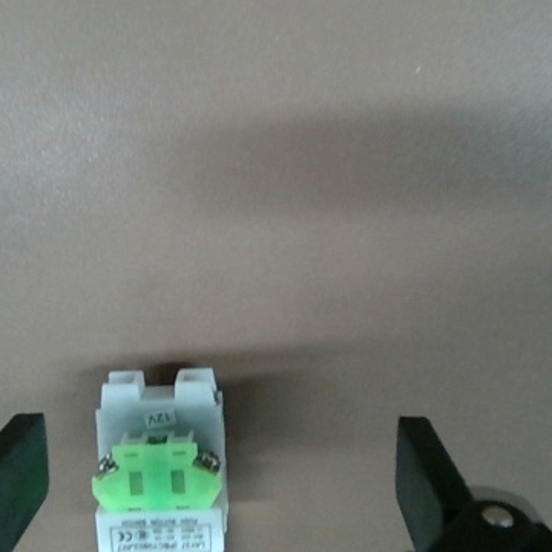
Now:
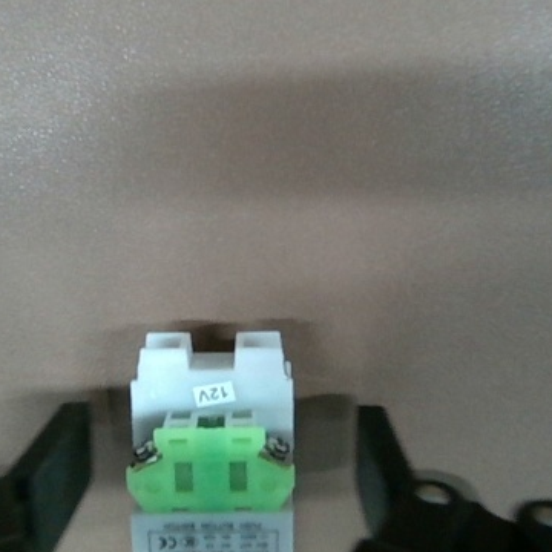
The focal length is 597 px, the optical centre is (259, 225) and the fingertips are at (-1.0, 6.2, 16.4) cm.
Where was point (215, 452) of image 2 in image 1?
[159, 463]
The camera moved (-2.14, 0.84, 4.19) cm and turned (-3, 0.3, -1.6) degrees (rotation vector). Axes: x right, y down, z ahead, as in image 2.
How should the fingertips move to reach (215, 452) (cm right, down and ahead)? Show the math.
In image 1: (159, 463)
Lens distortion: small
Corrected for the turn = (159, 463) rotated by (3, -0.3, 1.6) degrees = (152, 425)
Parallax in x = 152 - 215 = -63 px
Pixels from centre = 152 - 259 = -107 px
Depth = (focal length × move right - pixels from centre × move ahead) / parallax = (597 × (-2.14) - (-107) × 4.19) / (-63) = (-1277.58 - (-448.33)) / (-63) = -829.25 / (-63) = 13.2 cm
Right of the camera = (x - centre x) × depth / focal length = (215 - 259) × 13.2 / 597 = -1.0 cm
Down from the camera = (y - centre y) × depth / focal length = (452 - 225) × 13.2 / 597 = 5.0 cm
From the fingertips = (right, down, depth) - fingertips = (-1.0, 5.0, 13.2) - (-1.0, 6.2, 16.4) = (0.0, -1.2, -3.2) cm
Between the fingers? maybe
